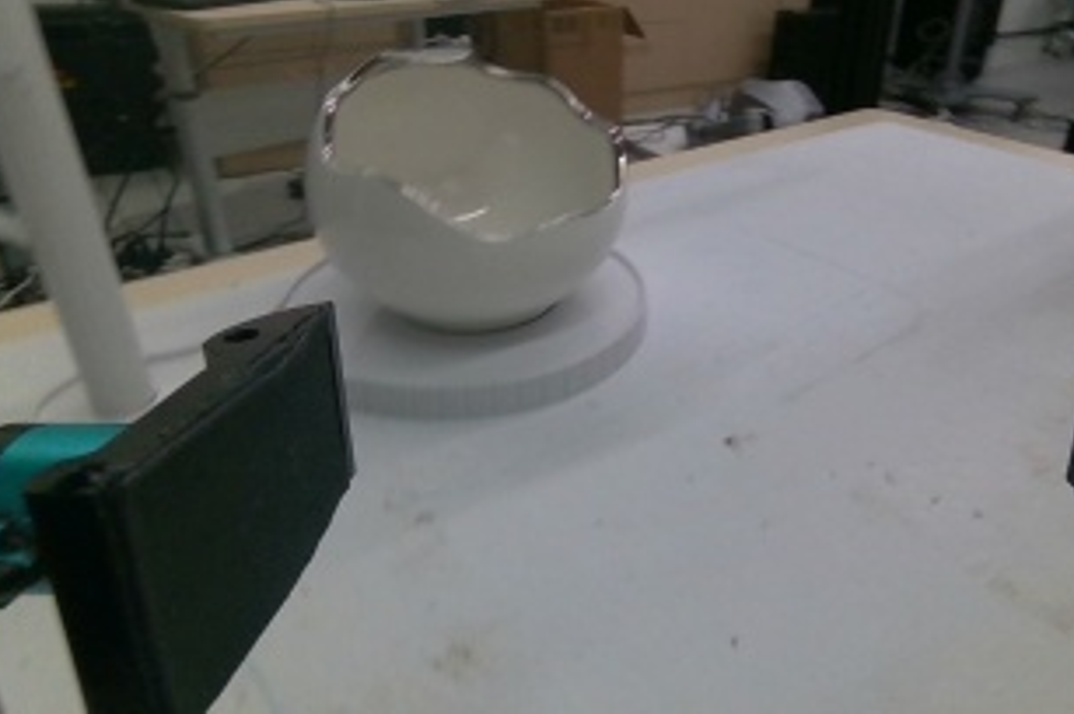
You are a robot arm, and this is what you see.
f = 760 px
What does the white egg-shaped bowl measure across?
Answer:
approximately 0.120 metres
